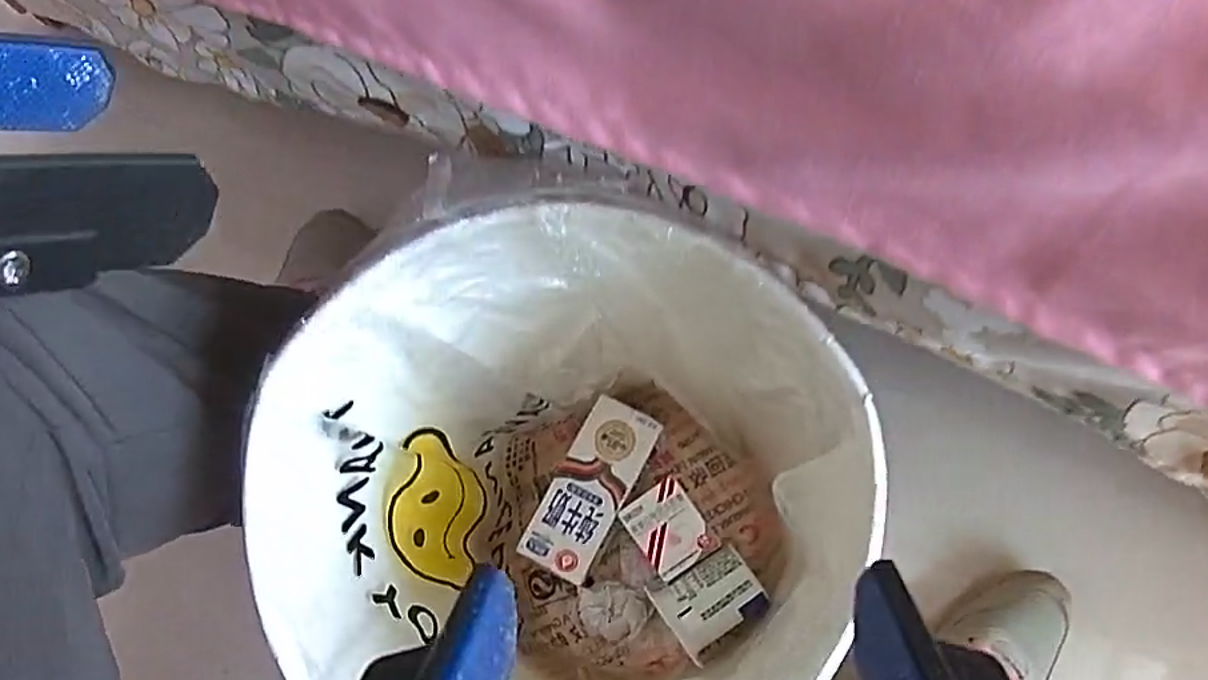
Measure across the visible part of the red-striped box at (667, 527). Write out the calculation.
Real span ≈ 5.4 cm
Edges: (645, 495), (693, 564)
Span in the image = √((693 − 645)² + (564 − 495)²) = 84 px
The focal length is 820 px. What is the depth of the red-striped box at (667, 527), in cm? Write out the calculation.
Distance = focal length × real span ÷ span in the image = 820 × 5.4 ÷ 84 = 52.7 cm
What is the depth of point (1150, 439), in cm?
27.5
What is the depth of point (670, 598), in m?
0.51
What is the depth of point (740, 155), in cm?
18.9
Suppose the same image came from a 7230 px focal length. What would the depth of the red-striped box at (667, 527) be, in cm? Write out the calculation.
Distance = focal length × real span ÷ span in the image = 7230 × 5.4 ÷ 84 = 464.8 cm
